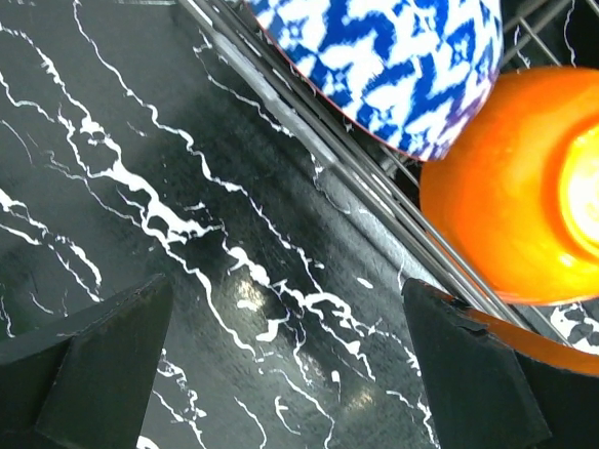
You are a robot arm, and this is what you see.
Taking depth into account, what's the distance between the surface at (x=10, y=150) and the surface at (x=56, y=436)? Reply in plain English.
They're about 20.2 centimetres apart.

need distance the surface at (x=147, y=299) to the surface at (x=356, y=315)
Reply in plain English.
It comes to 14.1 centimetres.

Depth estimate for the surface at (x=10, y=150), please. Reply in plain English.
Approximately 21.9 centimetres.

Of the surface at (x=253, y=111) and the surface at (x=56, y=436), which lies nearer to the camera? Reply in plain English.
The surface at (x=56, y=436), it seems.

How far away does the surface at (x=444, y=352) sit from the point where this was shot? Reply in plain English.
It's roughly 11.2 centimetres from the lens.

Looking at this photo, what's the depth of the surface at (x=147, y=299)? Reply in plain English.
It's 12.1 centimetres away.

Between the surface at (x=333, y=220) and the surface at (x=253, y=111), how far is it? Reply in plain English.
That's roughly 7.5 centimetres.

